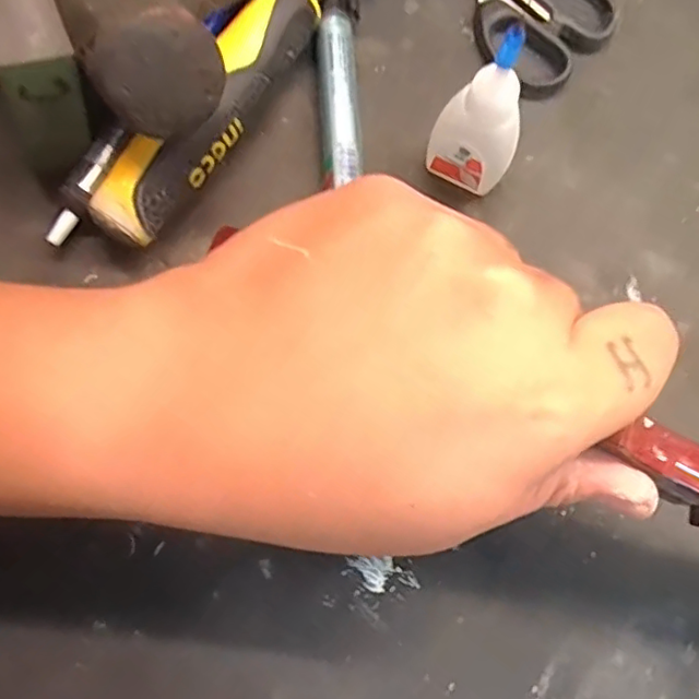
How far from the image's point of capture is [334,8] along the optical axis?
0.927 ft

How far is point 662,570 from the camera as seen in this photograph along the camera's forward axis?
257mm

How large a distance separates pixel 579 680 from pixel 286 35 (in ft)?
0.93

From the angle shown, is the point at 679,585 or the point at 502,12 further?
the point at 502,12

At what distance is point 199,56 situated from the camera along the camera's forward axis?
0.22 meters

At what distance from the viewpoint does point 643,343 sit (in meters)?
0.16

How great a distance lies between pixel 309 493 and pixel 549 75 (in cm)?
23.2

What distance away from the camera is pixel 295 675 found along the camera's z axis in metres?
0.24

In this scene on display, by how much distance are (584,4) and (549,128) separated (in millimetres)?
62

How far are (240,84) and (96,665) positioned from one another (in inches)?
9.05

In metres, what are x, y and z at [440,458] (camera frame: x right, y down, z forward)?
(0.021, 0.025, 0.151)

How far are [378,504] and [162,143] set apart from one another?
16.6cm

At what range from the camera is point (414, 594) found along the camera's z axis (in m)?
0.25

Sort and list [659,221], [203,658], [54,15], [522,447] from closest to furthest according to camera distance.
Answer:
[522,447] → [54,15] → [203,658] → [659,221]

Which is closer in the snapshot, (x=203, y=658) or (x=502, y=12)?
(x=203, y=658)

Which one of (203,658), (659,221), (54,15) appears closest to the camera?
(54,15)

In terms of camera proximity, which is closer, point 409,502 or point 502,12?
point 409,502

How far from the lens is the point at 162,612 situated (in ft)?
0.81

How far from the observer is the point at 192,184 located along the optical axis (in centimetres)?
25.7

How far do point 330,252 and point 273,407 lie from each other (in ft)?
0.14

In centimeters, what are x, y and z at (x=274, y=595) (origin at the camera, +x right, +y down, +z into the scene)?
(-2.9, 9.6, 24.9)

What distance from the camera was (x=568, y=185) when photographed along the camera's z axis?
0.29 meters

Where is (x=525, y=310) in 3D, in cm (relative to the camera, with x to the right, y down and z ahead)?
(4.1, -0.9, 15.2)
